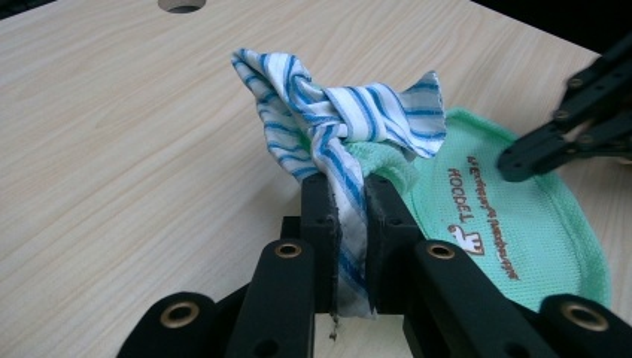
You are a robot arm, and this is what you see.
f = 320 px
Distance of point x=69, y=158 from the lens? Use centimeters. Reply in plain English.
The distance between the lens and point x=69, y=158 is 22.2 cm.
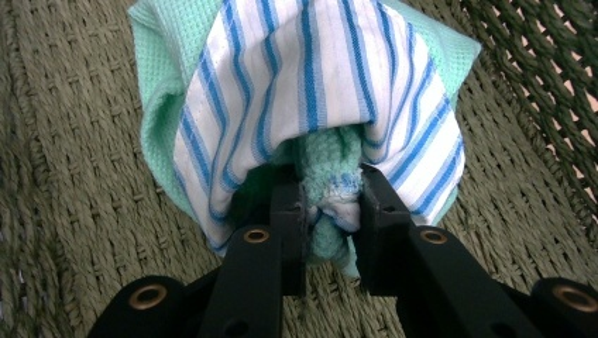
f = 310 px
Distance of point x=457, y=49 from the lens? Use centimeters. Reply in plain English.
The distance between the lens and point x=457, y=49 is 10.7 cm.
